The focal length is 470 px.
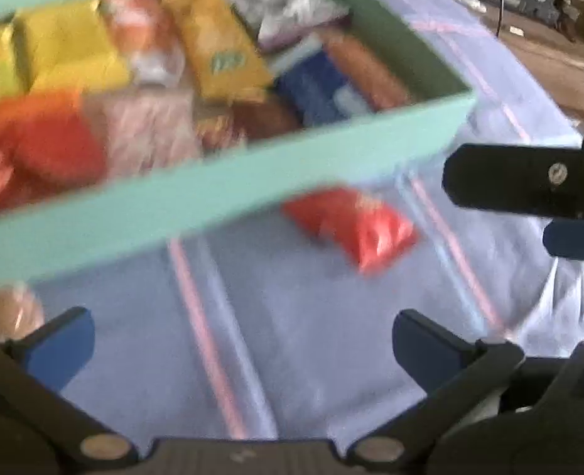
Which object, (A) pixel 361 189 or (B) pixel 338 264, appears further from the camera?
(A) pixel 361 189

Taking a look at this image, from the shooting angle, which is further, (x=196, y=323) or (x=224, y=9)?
(x=224, y=9)

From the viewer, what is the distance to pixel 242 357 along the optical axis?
222mm

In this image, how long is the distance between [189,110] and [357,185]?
4.63 inches

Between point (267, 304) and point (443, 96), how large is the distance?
197 millimetres

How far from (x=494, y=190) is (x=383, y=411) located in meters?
0.142

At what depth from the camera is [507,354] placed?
3.56 inches

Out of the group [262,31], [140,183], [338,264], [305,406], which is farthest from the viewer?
[262,31]

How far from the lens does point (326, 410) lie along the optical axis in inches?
8.53

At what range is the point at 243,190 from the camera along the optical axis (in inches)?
9.51

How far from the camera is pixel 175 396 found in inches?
8.03

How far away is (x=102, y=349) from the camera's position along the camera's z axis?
0.206 m

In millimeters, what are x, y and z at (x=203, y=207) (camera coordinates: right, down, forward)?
(-45, -15, 235)

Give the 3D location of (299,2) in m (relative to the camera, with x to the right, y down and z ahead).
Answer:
(0.010, -0.183, 0.334)

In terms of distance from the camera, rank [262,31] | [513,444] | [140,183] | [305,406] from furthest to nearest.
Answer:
1. [262,31]
2. [305,406]
3. [140,183]
4. [513,444]

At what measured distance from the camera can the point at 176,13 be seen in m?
0.336

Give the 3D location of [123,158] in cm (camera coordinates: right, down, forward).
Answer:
(-9.5, -4.4, 24.9)

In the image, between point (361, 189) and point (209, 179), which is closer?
point (209, 179)

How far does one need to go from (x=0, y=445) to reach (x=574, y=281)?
0.346 m

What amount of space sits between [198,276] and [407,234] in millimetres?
118

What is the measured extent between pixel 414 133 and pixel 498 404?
9.02 inches

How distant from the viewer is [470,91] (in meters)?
0.293

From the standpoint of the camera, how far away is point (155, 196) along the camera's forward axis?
20.8 centimetres
